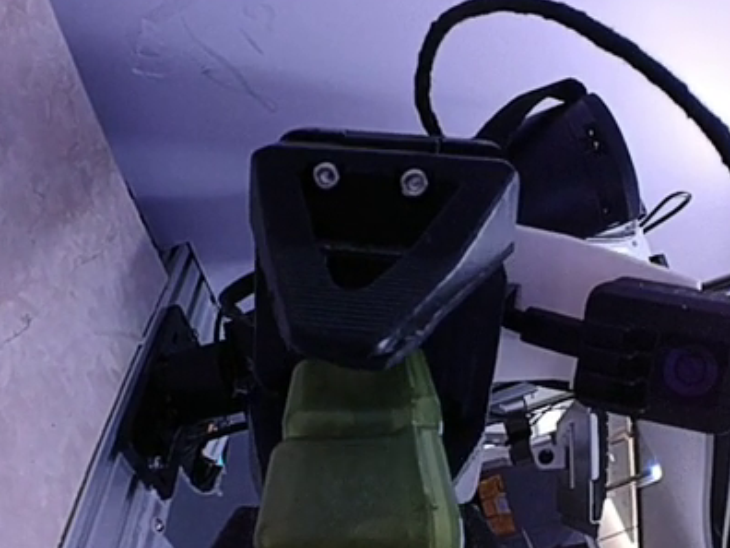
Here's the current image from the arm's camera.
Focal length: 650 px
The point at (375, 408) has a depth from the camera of 0.097 metres.
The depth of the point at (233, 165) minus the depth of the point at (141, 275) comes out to 0.101 metres.
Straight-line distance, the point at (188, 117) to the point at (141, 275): 0.180 metres.
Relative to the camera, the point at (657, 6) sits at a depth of 0.614 metres.
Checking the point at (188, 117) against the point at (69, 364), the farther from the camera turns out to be the point at (188, 117).
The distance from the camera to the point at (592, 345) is 0.204 metres.
